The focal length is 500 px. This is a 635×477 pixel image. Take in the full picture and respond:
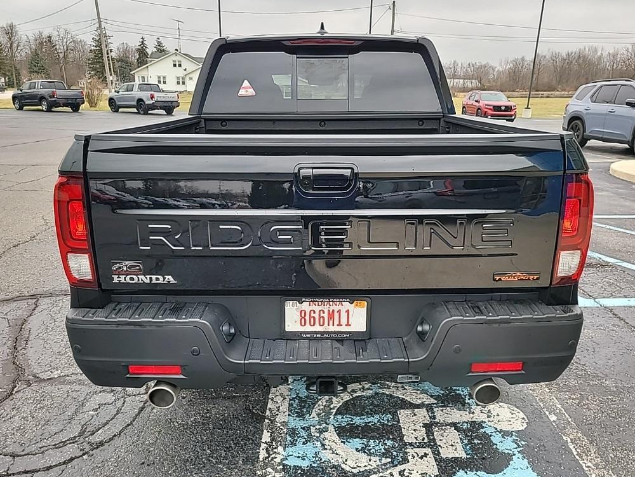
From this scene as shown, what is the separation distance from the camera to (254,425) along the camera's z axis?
282 centimetres

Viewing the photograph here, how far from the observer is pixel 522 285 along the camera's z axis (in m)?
2.24

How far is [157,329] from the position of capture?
2124mm

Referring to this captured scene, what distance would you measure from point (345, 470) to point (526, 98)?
55821 millimetres

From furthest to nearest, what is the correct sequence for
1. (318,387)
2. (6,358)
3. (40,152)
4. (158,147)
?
(40,152) > (6,358) > (318,387) > (158,147)

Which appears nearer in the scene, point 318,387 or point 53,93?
point 318,387

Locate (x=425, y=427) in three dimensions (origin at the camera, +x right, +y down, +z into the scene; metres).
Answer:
(0.61, 1.07, 2.81)

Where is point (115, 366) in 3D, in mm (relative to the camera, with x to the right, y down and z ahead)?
(-899, 567, 2210)

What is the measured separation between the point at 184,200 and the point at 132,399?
1645 mm

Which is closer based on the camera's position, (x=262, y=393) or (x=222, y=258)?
(x=222, y=258)

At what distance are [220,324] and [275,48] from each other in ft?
7.67

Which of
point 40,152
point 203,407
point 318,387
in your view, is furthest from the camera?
point 40,152

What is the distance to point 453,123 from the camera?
11.8 ft

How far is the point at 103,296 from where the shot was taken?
88.0 inches

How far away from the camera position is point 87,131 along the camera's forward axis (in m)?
2.18

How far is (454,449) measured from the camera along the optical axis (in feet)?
8.63

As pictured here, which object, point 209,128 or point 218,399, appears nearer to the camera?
point 218,399

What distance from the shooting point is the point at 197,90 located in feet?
12.2

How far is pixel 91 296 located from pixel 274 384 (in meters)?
0.94

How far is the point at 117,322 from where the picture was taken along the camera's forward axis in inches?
84.5

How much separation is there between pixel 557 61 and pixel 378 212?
77.3 metres

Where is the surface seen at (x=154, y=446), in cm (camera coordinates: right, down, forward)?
(-87, 111, 265)

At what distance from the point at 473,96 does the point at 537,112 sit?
331 inches
